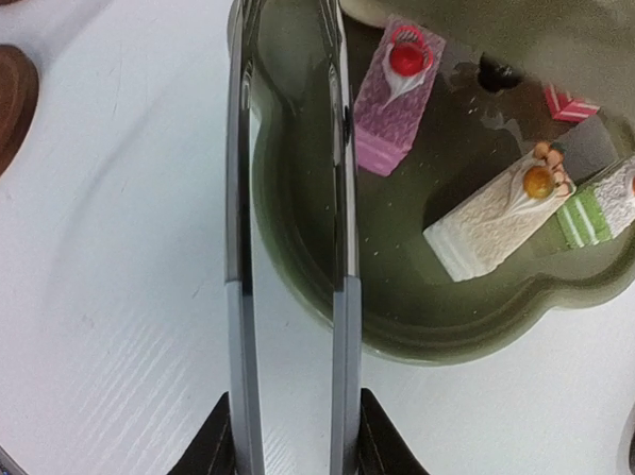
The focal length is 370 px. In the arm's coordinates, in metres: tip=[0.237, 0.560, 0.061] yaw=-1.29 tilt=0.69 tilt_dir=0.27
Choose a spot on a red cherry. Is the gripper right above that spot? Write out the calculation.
Red cherry: pixel (405, 58)
Going straight down, the gripper lands at: (297, 372)
Error right in the image ≈ 0.045 m
Error up in the image ≈ 0.120 m
Image right, in the arm's axes = (cos(yaw), sin(yaw)) = (cos(-1.29), sin(-1.29)) = (0.277, -0.961)
Image up, in the arm's axes = (-sin(yaw), cos(yaw)) = (0.961, 0.277)
Move = error right * image right + error up * image up = 0.045 * (0.277, -0.961) + 0.120 * (0.961, 0.277) = (0.128, -0.010) m
New position = tip + move = (0.237, 0.560) + (0.128, -0.010) = (0.365, 0.550) m
Length of the move = sqrt(0.128^2 + (-0.010)^2) = 0.128 m
Lined up (within 0.02 m)? 0.128 >= 0.02, so no
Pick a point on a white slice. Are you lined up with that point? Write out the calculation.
White slice: pixel (504, 216)
Going straight down, the gripper lands at: (297, 372)
Error right in the image ≈ 0.081 m
Error up in the image ≈ 0.059 m
Image right, in the arm's axes = (cos(yaw), sin(yaw)) = (cos(-1.29), sin(-1.29)) = (0.277, -0.961)
Image up, in the arm's axes = (-sin(yaw), cos(yaw)) = (0.961, 0.277)
Move = error right * image right + error up * image up = 0.081 * (0.277, -0.961) + 0.059 * (0.961, 0.277) = (0.079, -0.061) m
New position = tip + move = (0.237, 0.560) + (0.079, -0.061) = (0.316, 0.499) m
Length of the move = sqrt(0.079^2 + (-0.061)^2) = 0.100 m
Lined up (within 0.02 m)? 0.100 >= 0.02, so no
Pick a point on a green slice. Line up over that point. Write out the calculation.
Green slice: pixel (605, 200)
Going straight down, the gripper lands at: (297, 372)
Error right in the image ≈ 0.144 m
Error up in the image ≈ 0.066 m
Image right, in the arm's axes = (cos(yaw), sin(yaw)) = (cos(-1.29), sin(-1.29)) = (0.277, -0.961)
Image up, in the arm's axes = (-sin(yaw), cos(yaw)) = (0.961, 0.277)
Move = error right * image right + error up * image up = 0.144 * (0.277, -0.961) + 0.066 * (0.961, 0.277) = (0.103, -0.120) m
New position = tip + move = (0.237, 0.560) + (0.103, -0.120) = (0.340, 0.440) m
Length of the move = sqrt(0.103^2 + (-0.120)^2) = 0.158 m
Already lined up (within 0.02 m)? 0.158 >= 0.02, so no
